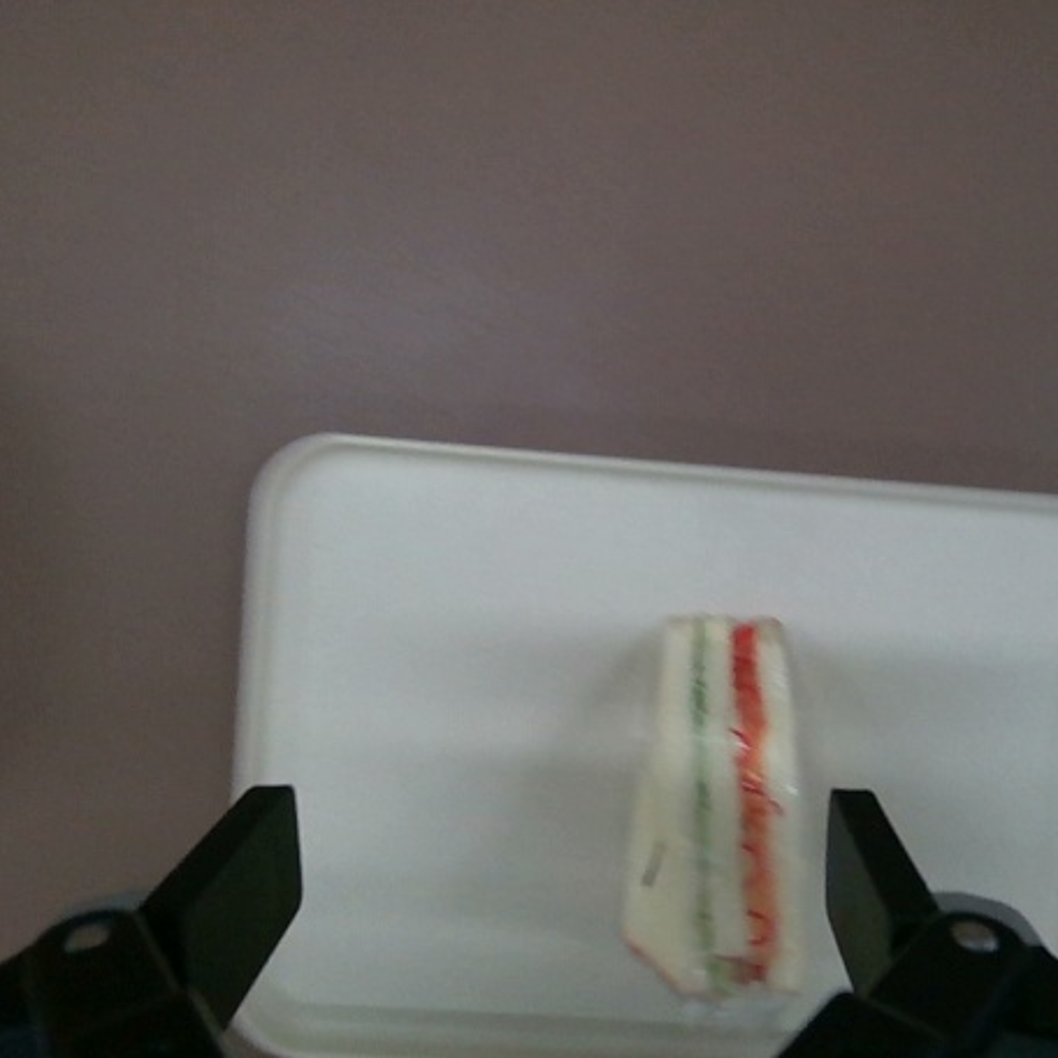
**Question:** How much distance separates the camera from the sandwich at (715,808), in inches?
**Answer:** It's about 13.3 in away.

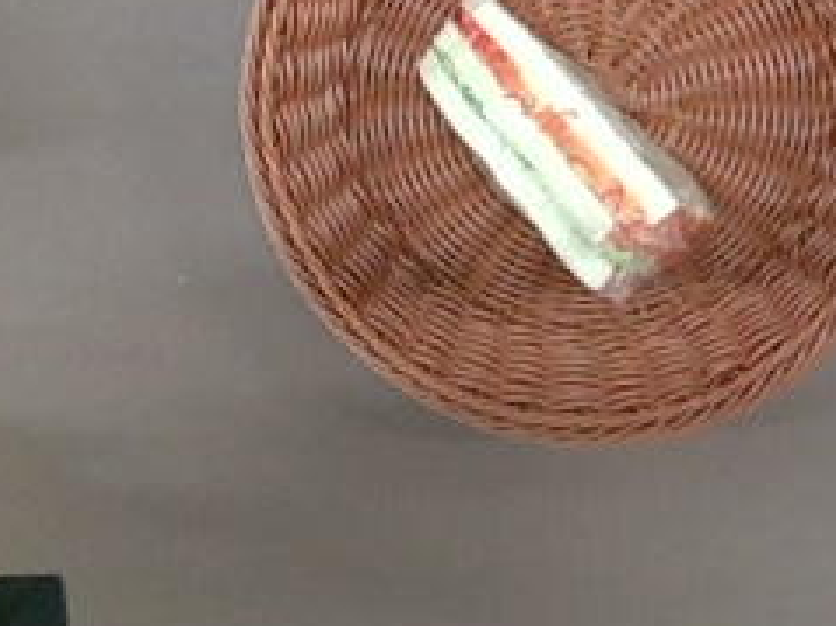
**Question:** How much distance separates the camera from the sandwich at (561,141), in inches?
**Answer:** It's about 21.0 in away.

